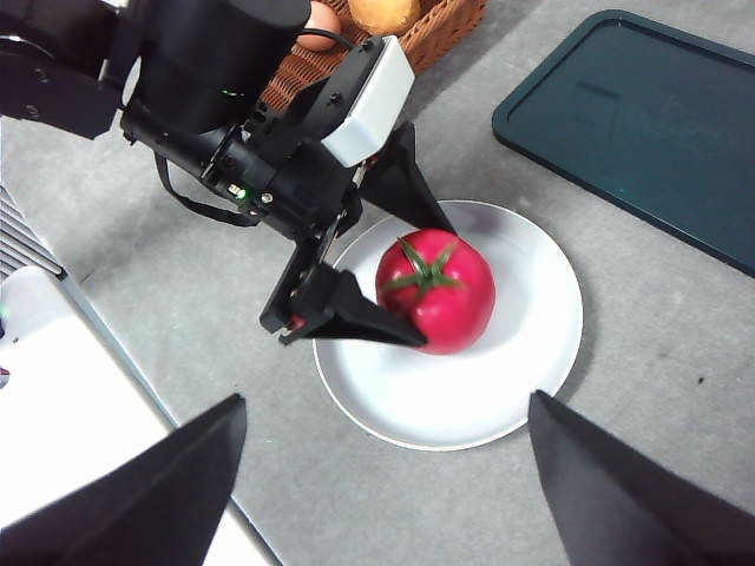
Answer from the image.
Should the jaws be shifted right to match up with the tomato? Yes
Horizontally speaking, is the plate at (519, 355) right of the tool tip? Yes
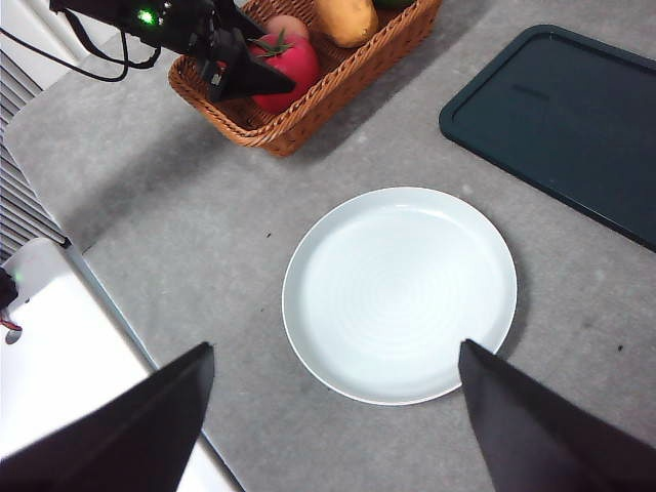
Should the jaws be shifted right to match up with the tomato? No
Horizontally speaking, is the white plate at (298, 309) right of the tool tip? No
